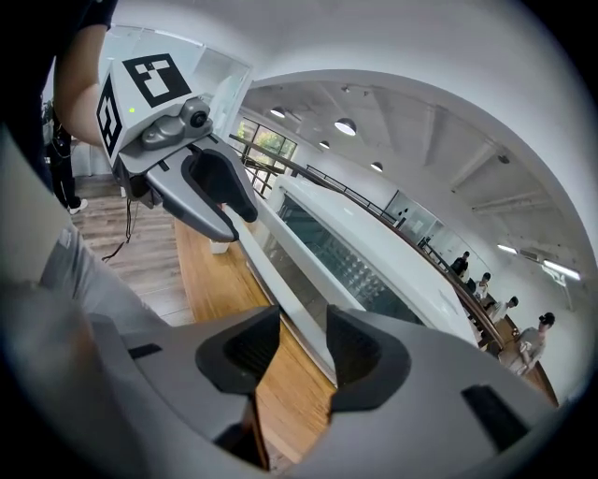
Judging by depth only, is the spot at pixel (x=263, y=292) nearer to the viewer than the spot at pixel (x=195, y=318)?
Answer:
no
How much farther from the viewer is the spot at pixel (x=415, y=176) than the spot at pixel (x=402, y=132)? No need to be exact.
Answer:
approx. 117cm
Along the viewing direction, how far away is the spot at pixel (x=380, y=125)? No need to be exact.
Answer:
approx. 314cm
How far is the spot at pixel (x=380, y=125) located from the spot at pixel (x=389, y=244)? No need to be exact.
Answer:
approx. 489cm
